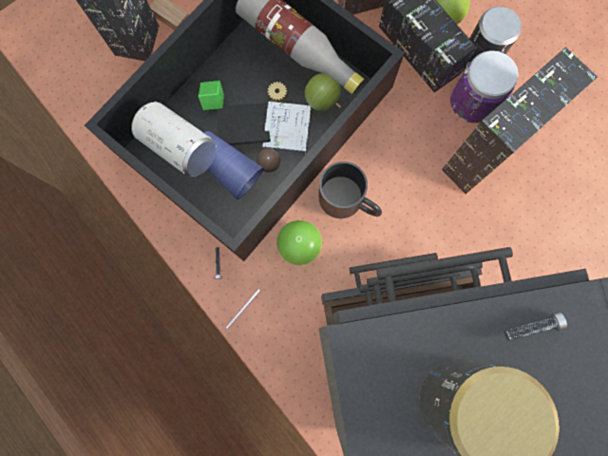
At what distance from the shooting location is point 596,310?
19.04 inches

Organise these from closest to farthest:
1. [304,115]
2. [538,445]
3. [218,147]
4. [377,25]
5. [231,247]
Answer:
[538,445] → [231,247] → [218,147] → [304,115] → [377,25]

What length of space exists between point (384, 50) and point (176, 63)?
1.105 ft

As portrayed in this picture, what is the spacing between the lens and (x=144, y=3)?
88.8 cm

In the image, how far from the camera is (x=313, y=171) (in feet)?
2.809

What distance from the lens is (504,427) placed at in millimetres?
361

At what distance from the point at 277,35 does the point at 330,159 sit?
8.44 inches

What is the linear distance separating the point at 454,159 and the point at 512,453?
56.0cm

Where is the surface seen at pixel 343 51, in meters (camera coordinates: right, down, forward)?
(0.068, -0.306, 0.932)

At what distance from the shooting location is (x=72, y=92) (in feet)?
3.107

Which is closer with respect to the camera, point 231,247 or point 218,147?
point 231,247

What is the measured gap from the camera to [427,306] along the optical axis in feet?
1.626

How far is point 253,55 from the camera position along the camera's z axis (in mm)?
954

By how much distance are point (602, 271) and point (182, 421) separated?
33.14 inches

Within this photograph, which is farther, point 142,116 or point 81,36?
point 81,36

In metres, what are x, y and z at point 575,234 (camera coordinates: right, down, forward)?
(0.450, 0.010, 0.892)

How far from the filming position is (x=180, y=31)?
83.6 cm
